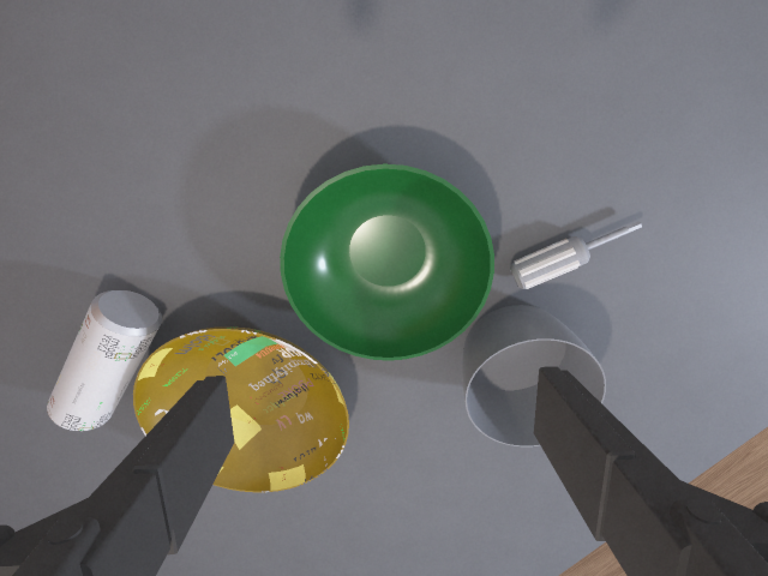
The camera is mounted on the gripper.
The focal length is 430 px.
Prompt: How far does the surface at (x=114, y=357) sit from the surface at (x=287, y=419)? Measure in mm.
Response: 169 mm

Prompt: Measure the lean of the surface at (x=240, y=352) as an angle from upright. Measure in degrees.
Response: 89 degrees

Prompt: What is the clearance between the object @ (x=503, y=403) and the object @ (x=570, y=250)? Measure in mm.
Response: 20 mm

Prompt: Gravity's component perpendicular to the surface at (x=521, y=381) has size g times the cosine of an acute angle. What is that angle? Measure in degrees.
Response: 0 degrees

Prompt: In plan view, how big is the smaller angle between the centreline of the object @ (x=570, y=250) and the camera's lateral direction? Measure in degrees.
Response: 27 degrees

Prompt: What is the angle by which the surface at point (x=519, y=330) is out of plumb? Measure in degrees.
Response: 4 degrees

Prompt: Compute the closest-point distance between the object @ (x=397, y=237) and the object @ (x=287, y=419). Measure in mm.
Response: 19 mm

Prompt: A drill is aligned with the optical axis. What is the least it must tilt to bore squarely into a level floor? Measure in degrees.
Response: 27 degrees

